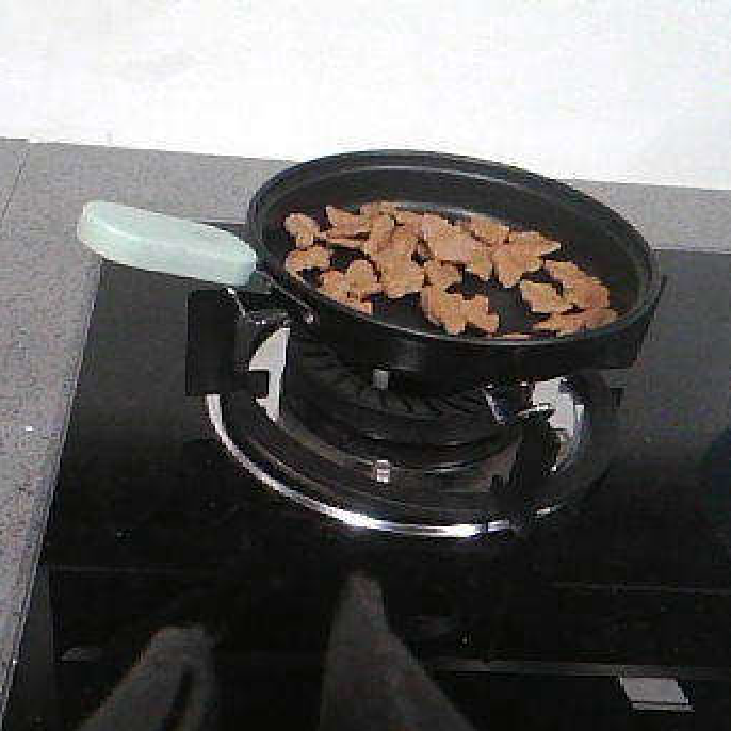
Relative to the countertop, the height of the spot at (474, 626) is zero inches.
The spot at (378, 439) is one inch above the countertop.
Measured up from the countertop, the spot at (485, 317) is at three inches.
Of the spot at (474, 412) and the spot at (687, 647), the spot at (474, 412) is higher.
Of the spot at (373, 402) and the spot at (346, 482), the spot at (373, 402) is higher.
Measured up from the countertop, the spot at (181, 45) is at three inches.
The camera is eleven inches above the countertop.
